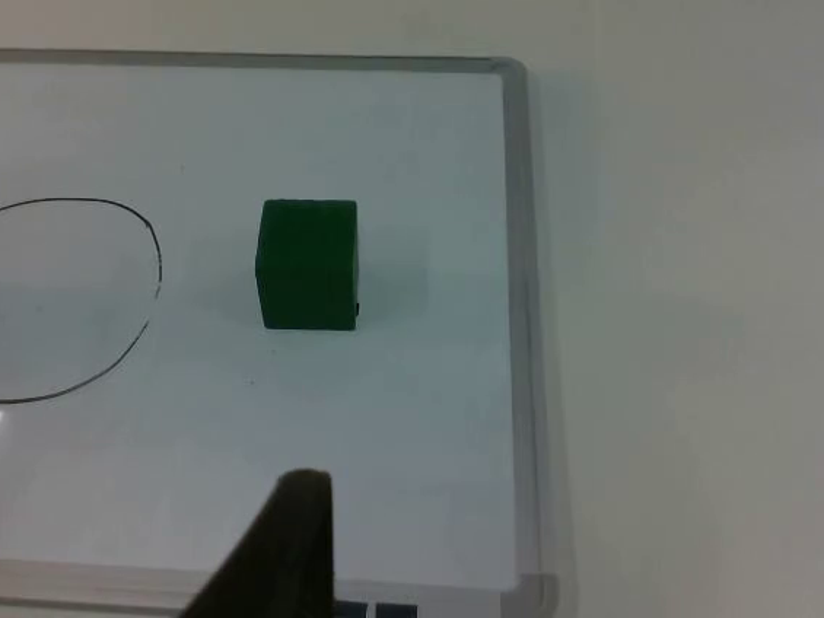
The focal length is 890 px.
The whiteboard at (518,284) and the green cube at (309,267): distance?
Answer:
About 124 mm.
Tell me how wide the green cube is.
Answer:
About 50 mm.
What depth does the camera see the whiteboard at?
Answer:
About 485 mm.
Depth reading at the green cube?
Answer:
About 428 mm.
